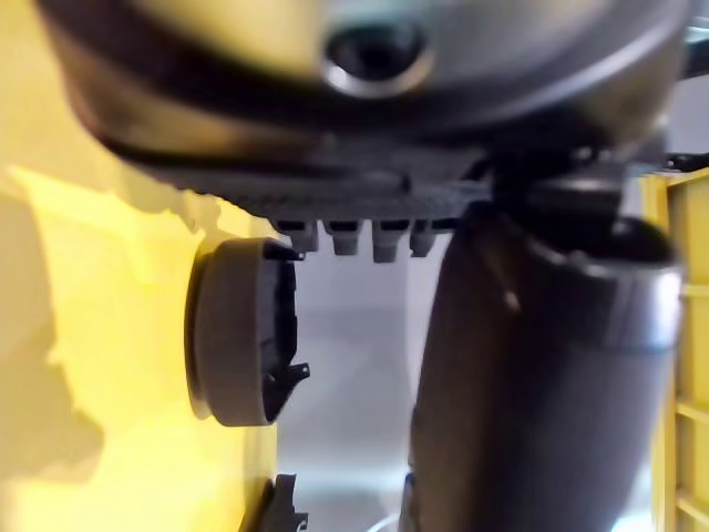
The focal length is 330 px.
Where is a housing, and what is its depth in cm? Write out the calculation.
Position in the image: (238, 334)
Opposite edges: (236, 238), (252, 426)
Size in pixels = √((252 − 236)² + (426 − 238)²) = 189 px
Actual size ≈ 12.3 cm
Depth = focal length × actual size / size in pixels = 330 × 12.3 / 189 = 21.5 cm
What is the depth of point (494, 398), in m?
0.052
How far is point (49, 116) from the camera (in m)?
0.108
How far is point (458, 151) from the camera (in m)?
0.050
